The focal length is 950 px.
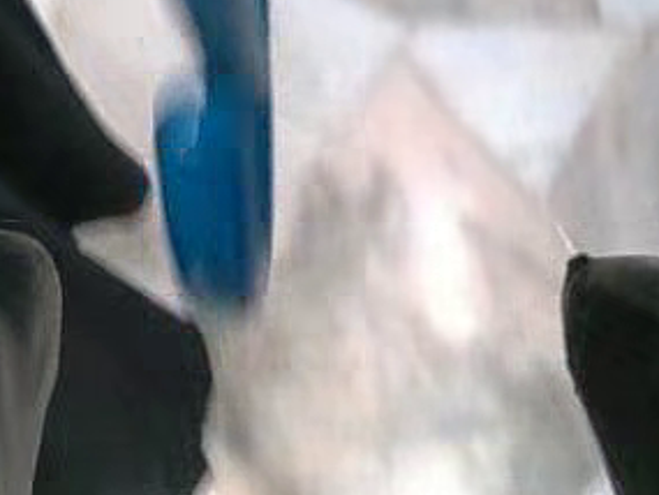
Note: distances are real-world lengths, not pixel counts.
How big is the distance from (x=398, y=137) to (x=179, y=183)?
723 mm

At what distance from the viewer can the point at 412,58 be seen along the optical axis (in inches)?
33.55

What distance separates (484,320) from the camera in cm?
76.2

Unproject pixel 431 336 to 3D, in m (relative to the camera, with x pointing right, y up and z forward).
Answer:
(0.078, -0.069, 0.761)

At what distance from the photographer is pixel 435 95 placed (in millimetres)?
838

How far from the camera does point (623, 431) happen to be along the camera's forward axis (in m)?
0.091

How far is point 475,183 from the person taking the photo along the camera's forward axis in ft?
2.644

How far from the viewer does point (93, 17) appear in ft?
2.953

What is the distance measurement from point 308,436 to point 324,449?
0.016 metres

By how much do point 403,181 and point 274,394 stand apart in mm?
211

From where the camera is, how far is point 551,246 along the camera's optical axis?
2.560 feet

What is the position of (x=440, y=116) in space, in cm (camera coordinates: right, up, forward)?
(9.5, 11.5, 83.1)

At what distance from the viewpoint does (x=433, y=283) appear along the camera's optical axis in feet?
2.550

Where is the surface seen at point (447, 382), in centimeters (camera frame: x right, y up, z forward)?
(8.9, -10.3, 74.7)

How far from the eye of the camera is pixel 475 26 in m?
0.857
